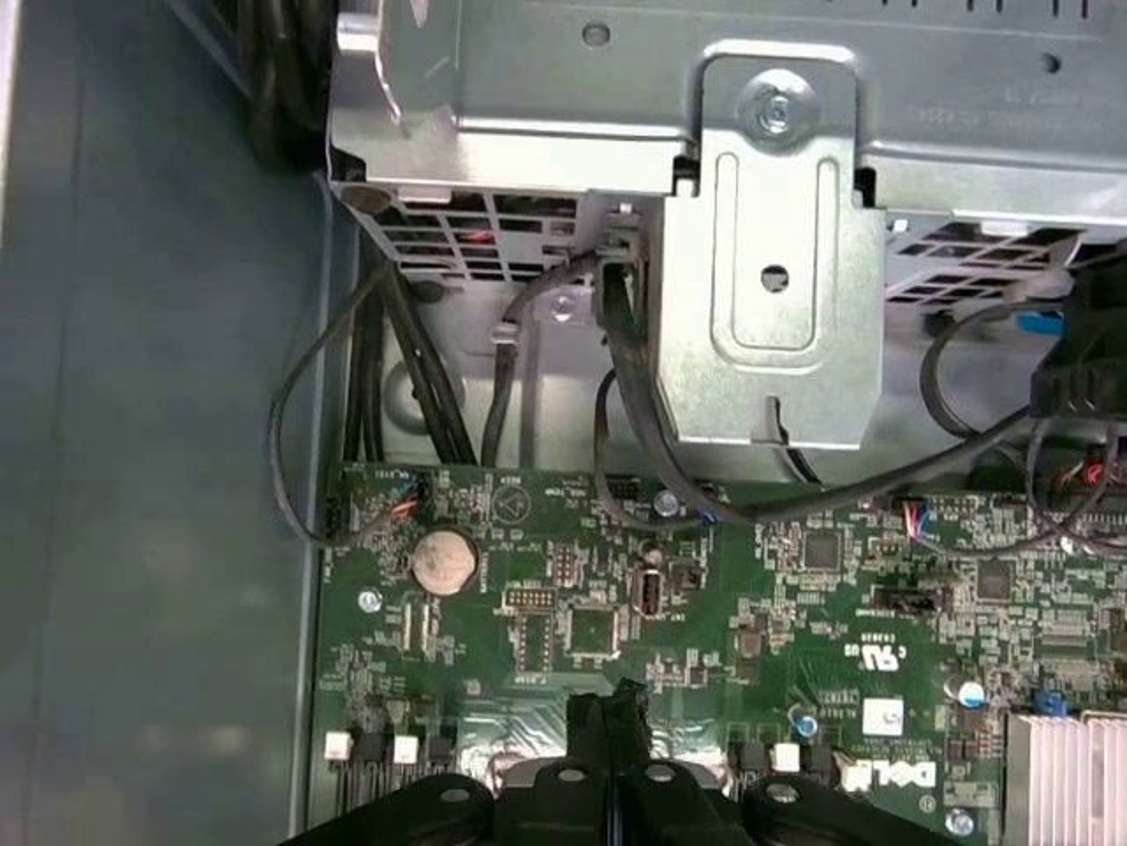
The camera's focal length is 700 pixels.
How wide must the gripper open to fit around the coin battery? Give it in inches. Tell me briefly. -> 0.8 in, roughly.
Between the silver drive cage at (775, 230) and the coin battery at (444, 561), what's the distance? Give it in inches. Tell me briefly. -> Approximately 5.4 in.
Between the silver drive cage and the coin battery, which is nearer the lens? Tell me briefly. -> It's the silver drive cage.
